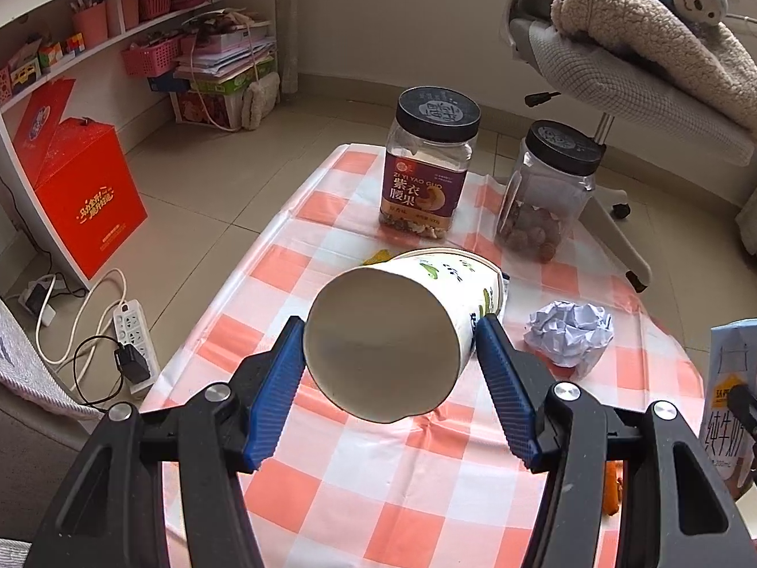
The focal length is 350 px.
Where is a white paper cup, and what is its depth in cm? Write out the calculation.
Pixel: (388, 331)
Edges: (329, 282), (464, 365)
Apparent size = √((464 − 329)² + (365 − 282)²) = 158 px
Physical size ≈ 5.0 cm
Distance = focal length × physical size / apparent size = 350 × 5.0 / 158 = 11.1 cm
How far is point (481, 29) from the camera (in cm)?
101.2
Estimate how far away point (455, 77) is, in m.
1.159
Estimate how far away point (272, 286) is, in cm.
38.1
